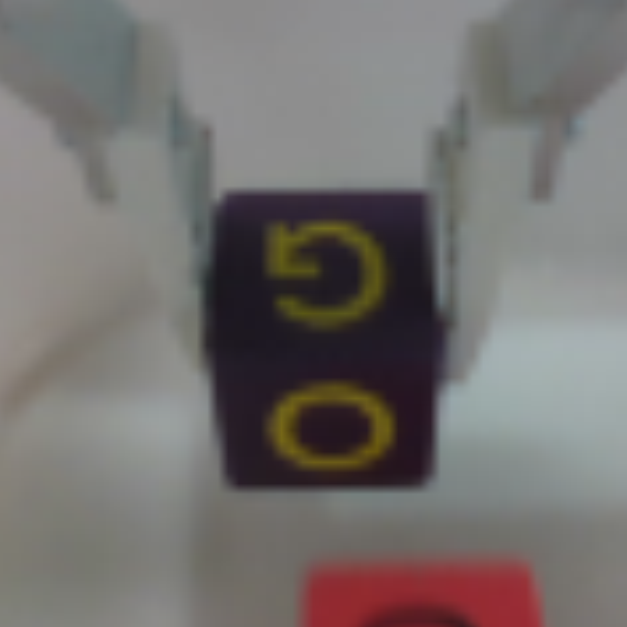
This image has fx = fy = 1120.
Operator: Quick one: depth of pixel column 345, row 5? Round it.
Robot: 23 cm
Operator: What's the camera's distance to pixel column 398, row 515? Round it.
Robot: 22 cm
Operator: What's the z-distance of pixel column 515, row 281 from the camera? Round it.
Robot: 26 cm
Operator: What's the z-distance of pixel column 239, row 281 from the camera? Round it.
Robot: 18 cm
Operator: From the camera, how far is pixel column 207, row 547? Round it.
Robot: 21 cm
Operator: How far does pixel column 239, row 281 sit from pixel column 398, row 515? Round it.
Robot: 7 cm
